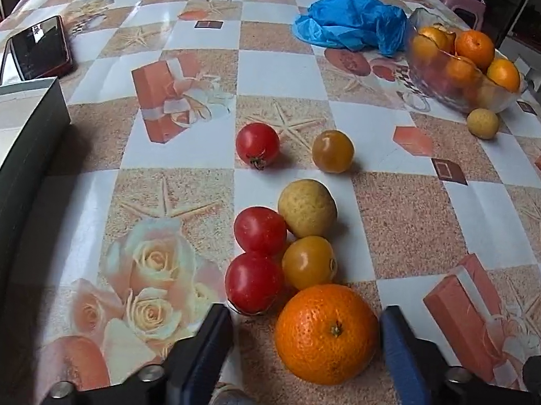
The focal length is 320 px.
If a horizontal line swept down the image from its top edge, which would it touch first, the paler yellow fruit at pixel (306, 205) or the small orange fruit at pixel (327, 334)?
the paler yellow fruit
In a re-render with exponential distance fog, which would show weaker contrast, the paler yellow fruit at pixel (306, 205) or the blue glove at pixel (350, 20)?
the blue glove
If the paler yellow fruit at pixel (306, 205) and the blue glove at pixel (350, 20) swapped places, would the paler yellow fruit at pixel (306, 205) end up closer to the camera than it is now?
no
